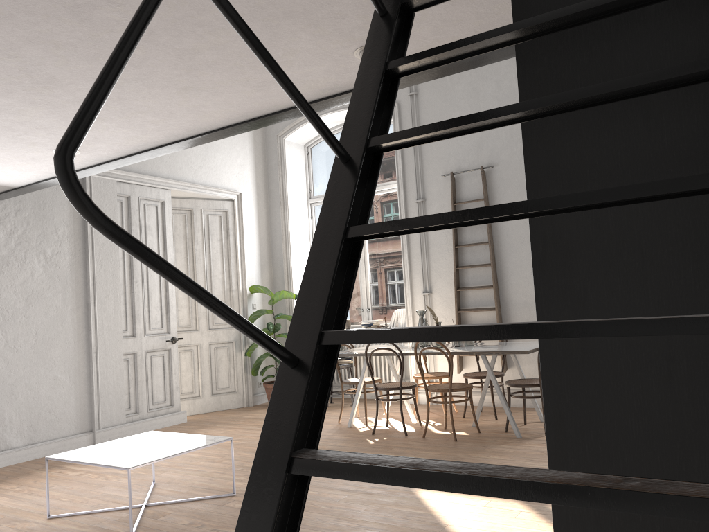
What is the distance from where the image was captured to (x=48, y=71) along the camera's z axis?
9.75 feet

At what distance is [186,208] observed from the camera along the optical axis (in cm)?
804

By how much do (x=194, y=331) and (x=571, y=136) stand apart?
6.94 m

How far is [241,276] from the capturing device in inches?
331

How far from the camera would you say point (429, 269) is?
24.9 feet

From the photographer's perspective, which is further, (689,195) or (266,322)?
(266,322)

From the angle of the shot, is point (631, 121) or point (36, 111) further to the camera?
point (36, 111)

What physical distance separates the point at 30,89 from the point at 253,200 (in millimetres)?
5572

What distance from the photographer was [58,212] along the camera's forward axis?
6240 mm

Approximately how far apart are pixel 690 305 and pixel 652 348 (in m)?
0.14

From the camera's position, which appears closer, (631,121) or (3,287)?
(631,121)

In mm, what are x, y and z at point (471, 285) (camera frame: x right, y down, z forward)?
(1393, 171, 7288)

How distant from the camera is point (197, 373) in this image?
7958mm

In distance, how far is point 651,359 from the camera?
60.4 inches

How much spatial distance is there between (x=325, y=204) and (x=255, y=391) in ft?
24.4

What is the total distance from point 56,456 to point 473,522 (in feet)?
8.76

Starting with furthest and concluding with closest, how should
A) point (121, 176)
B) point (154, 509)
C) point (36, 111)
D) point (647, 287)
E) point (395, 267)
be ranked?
point (395, 267) → point (121, 176) → point (154, 509) → point (36, 111) → point (647, 287)

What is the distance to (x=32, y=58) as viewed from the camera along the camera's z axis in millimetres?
2815

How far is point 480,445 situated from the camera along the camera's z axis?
17.1 ft

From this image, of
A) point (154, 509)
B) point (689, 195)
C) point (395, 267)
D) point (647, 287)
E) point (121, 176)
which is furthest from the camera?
point (395, 267)

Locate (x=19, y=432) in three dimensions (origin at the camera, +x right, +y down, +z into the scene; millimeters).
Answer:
(-3123, 1504, 5728)

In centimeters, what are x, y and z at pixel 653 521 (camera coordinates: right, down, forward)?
(74, 62, 152)

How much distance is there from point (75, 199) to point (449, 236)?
6.82m
